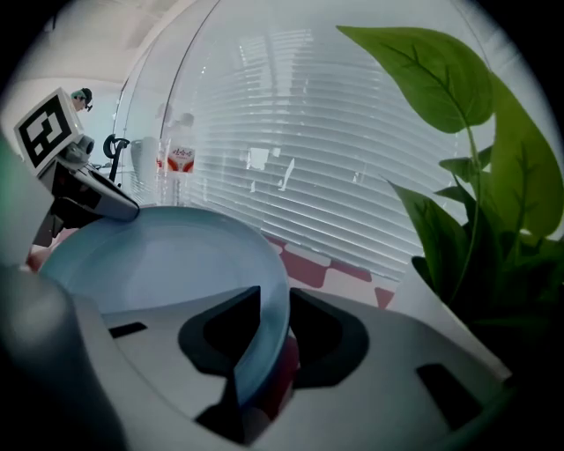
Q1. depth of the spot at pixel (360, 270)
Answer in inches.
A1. 8.6 in

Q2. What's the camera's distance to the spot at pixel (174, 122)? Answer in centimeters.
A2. 18.8 cm

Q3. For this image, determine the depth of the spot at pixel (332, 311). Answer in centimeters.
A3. 5.9 cm

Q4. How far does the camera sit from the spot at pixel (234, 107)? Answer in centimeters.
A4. 26.9 cm

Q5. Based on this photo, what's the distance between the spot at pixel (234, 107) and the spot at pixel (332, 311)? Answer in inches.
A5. 16.9 in

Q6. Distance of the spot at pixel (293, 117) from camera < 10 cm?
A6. no

